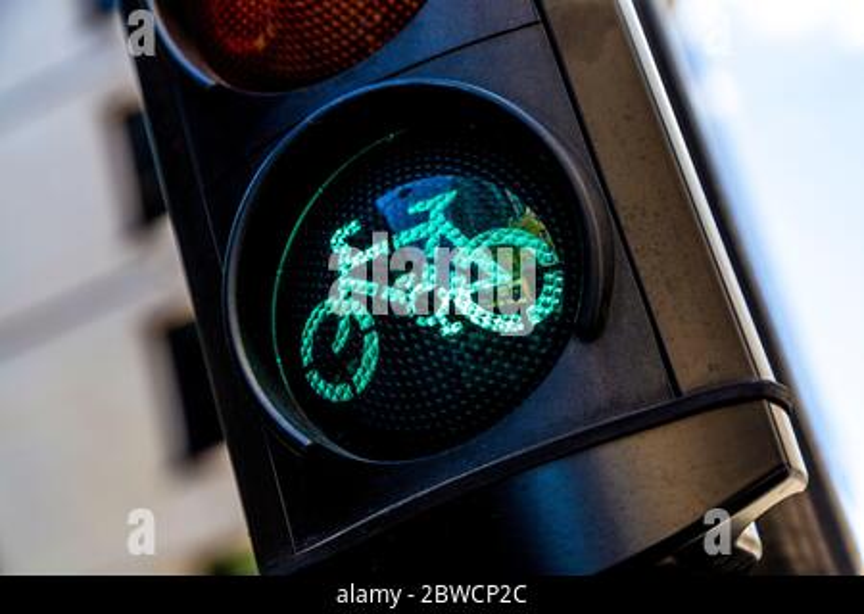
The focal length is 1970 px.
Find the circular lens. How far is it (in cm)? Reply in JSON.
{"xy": [409, 273], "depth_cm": 102.8}
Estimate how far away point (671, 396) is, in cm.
98.5
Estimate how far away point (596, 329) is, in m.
0.989
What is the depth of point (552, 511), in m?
0.972
